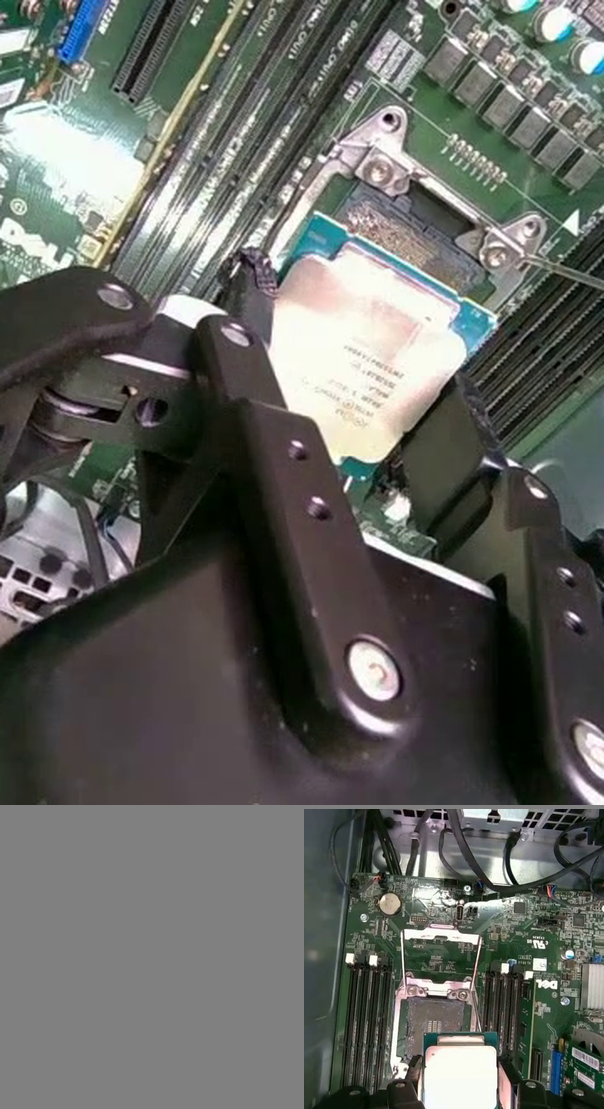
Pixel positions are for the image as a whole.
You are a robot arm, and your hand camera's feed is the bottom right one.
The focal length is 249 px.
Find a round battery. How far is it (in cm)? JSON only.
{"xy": [389, 904], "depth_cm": 23.0}
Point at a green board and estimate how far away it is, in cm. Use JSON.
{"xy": [547, 1022], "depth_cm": 23.3}
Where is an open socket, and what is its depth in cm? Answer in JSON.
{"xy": [435, 1015], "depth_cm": 22.8}
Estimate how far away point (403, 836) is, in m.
0.257
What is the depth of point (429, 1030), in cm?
22.7
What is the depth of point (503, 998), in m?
0.229
